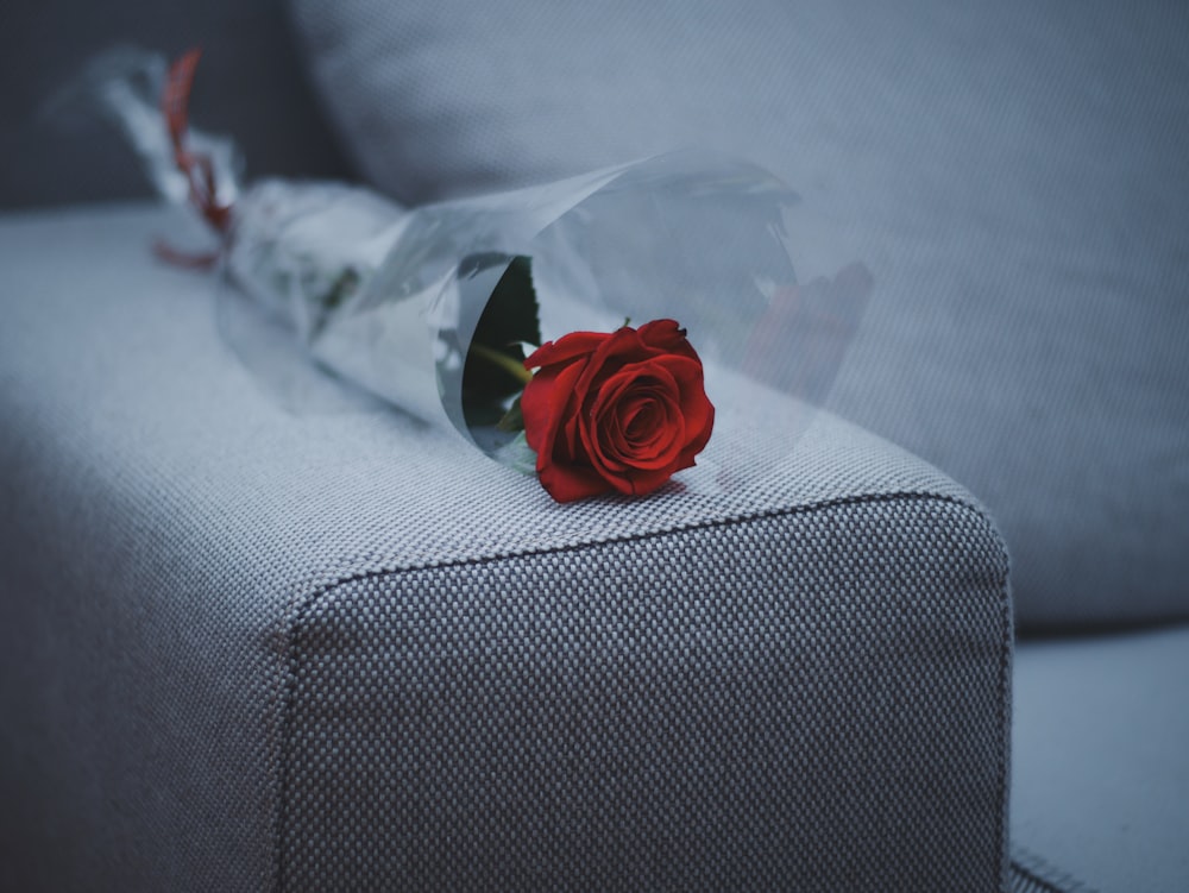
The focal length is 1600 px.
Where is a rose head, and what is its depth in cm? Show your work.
Location: (616, 410)
Opposite edges: (533, 448), (702, 370)
Size in the image = √((702 − 533)² + (448 − 370)²) = 186 px
Physical size ≈ 6.1 cm
Depth = focal length × physical size / size in the image = 1600 × 6.1 / 186 = 52.5 cm
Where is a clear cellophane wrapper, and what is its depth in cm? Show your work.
Location: (577, 258)
Opposite edges: (77, 92), (862, 312)
Size in the image = √((862 − 77)² + (312 − 92)²) = 815 px
Physical size ≈ 30.3 cm
Depth = focal length × physical size / size in the image = 1600 × 30.3 / 815 = 59.5 cm
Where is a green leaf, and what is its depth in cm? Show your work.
Location: (498, 338)
Opposite edges: (485, 423), (511, 257)
Size in the image = √((511 − 485)² + (423 − 257)²) = 168 px
Physical size ≈ 5.9 cm
Depth = focal length × physical size / size in the image = 1600 × 5.9 / 168 = 56.2 cm
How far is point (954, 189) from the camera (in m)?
0.778
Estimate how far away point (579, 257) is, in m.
0.607
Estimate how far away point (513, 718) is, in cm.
49.4
